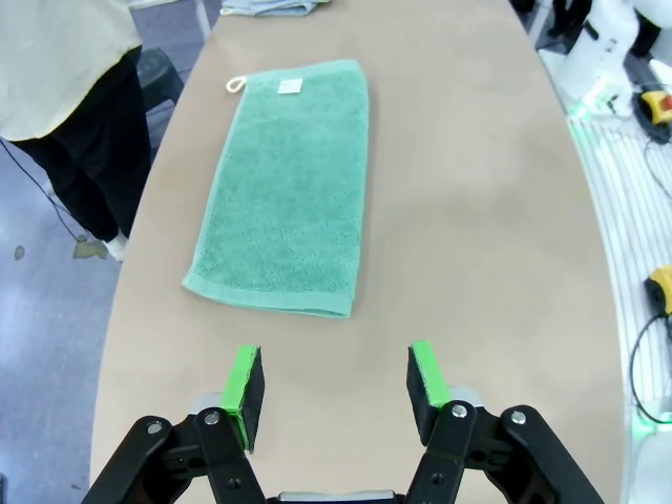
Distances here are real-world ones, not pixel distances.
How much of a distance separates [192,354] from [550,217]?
0.443m

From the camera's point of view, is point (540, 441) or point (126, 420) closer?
point (540, 441)

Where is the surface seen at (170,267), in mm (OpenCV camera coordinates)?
(-183, 9, 400)

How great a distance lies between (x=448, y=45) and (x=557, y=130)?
231 millimetres

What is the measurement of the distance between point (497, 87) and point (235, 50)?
425 millimetres

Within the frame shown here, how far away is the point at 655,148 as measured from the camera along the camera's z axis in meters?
0.656

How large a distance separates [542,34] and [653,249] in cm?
181.3

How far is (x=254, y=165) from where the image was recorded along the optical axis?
1.472 ft

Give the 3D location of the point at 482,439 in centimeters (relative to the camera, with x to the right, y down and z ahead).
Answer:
(4.1, 5.0, 9.2)

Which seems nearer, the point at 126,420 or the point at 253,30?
the point at 126,420

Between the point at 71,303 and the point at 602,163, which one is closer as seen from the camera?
the point at 602,163

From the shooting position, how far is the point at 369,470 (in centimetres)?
31.7

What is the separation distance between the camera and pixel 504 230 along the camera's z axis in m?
0.414

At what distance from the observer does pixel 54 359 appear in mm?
1207

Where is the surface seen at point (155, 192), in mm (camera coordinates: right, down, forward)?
(-225, -84, 441)

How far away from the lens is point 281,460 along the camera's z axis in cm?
32.1

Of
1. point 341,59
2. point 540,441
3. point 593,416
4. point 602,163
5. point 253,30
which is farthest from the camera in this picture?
point 602,163

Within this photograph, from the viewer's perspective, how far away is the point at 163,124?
1523 mm

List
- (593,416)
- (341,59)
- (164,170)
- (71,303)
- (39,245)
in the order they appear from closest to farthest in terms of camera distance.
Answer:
(593,416)
(164,170)
(341,59)
(71,303)
(39,245)

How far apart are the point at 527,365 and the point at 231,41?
652 millimetres

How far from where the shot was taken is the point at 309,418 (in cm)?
33.8

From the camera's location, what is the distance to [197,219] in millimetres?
423

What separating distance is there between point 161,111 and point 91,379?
1201 mm
